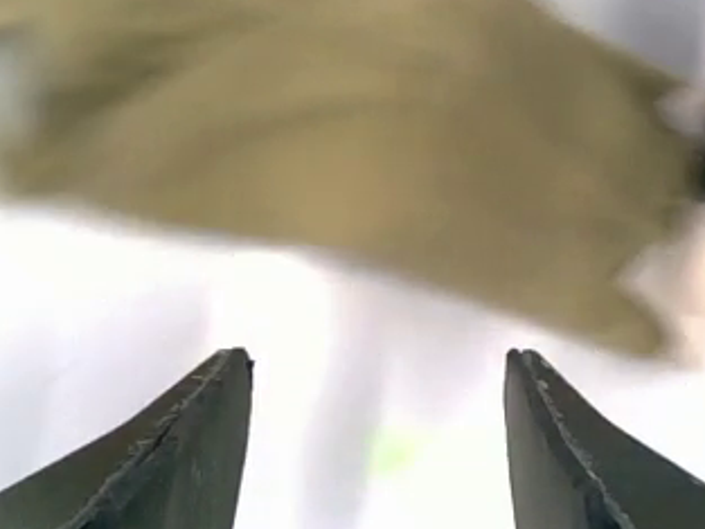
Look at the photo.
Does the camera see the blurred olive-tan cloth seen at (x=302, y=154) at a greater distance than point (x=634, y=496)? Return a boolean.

true

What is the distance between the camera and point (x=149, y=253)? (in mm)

It's 222mm away.

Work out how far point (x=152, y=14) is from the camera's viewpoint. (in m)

It's about 0.215m away.

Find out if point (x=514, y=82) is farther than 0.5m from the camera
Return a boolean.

false

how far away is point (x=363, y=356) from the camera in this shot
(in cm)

Close to 24.3cm.

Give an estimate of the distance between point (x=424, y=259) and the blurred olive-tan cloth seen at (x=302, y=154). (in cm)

Around 4.5cm.

